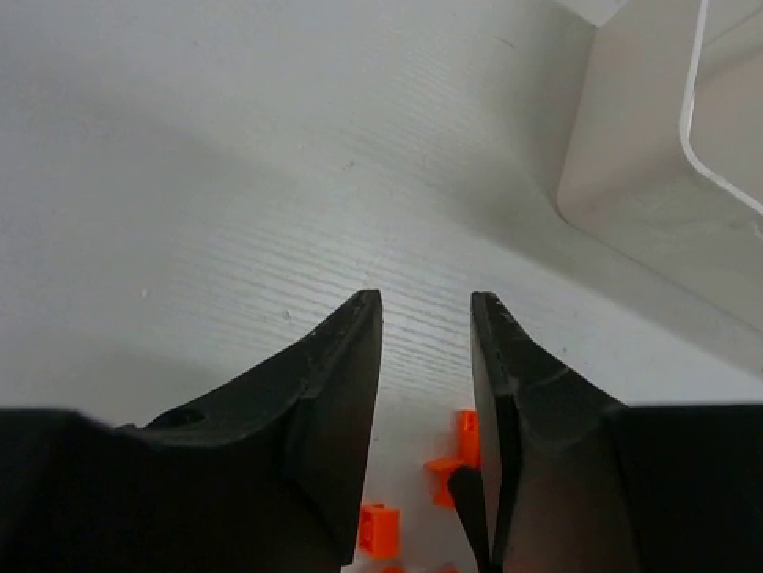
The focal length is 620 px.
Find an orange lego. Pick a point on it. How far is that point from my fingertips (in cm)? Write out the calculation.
Where the fingertips would meet: pixel (434, 304), depth ≈ 14.9 cm
Orange lego: pixel (379, 520), depth ≈ 21.8 cm
Forward = object depth - fingertip depth = 21.8 - 14.9 = 6.9 cm
Right of the fingertips ≈ -2.2 cm
Down from the fingertips ≈ 8.5 cm
Straight-line distance = √(forward² + right² + down²) = √(6.9² + (-2.2)² + 8.5²) = 11.2 cm
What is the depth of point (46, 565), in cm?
3.2
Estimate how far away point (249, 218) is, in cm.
23.4
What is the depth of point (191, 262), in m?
0.221
